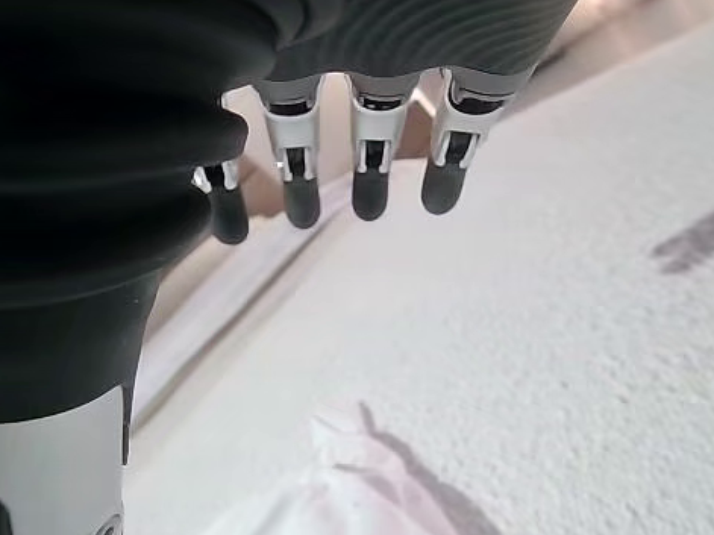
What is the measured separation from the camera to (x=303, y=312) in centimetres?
57.9

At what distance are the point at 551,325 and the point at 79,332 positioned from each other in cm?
26.4

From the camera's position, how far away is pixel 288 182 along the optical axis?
0.557ft

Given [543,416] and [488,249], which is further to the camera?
[488,249]

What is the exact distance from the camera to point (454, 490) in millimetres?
232

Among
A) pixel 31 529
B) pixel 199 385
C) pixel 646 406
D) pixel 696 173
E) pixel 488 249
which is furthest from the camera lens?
pixel 199 385

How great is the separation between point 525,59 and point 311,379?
0.36 metres

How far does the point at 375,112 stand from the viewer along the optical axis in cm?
14.8

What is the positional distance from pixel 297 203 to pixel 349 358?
0.25 meters

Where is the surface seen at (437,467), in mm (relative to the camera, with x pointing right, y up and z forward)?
(42, -106, 251)

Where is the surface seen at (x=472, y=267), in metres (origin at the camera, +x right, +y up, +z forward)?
(0.089, -0.001, 0.381)

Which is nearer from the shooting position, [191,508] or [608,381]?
[608,381]

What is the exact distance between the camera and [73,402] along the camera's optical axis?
58 millimetres

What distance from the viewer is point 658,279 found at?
253mm

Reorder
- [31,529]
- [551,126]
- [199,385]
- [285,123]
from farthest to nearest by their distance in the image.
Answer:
[199,385] → [551,126] → [285,123] → [31,529]

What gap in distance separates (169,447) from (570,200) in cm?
50.4

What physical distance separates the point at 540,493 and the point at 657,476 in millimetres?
44

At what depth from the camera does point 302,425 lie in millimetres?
377

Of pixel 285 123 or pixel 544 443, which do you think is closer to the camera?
pixel 285 123

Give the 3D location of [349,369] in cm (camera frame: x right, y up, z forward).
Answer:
(-0.6, -8.5, 39.2)

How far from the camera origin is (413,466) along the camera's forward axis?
0.26m

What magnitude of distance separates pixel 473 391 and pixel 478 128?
0.569 ft

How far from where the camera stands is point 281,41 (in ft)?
0.22
